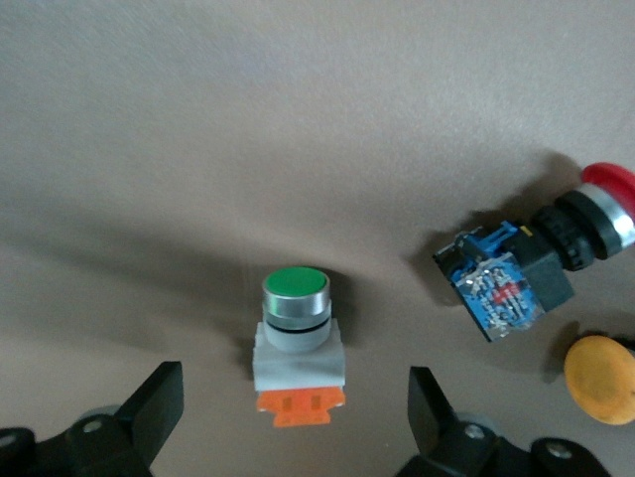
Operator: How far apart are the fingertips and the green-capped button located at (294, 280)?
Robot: 4.8 centimetres from the fingertips.
